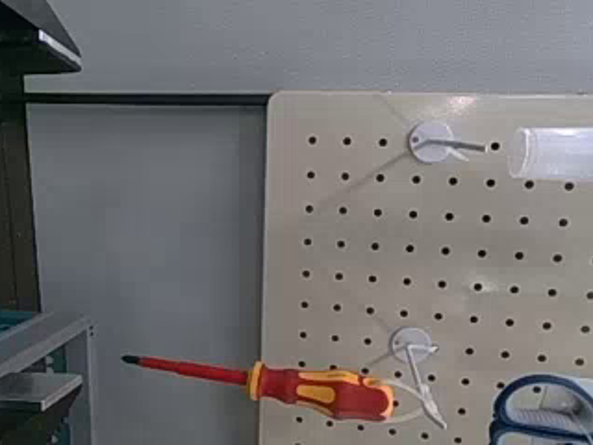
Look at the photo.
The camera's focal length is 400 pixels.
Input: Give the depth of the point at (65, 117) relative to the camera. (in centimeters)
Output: 39cm
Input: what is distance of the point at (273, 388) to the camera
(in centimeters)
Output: 28cm
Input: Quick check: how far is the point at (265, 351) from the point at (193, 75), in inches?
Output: 10in
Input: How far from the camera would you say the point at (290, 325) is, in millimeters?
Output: 367mm
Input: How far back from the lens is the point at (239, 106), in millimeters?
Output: 365mm
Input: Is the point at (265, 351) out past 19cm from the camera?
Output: yep
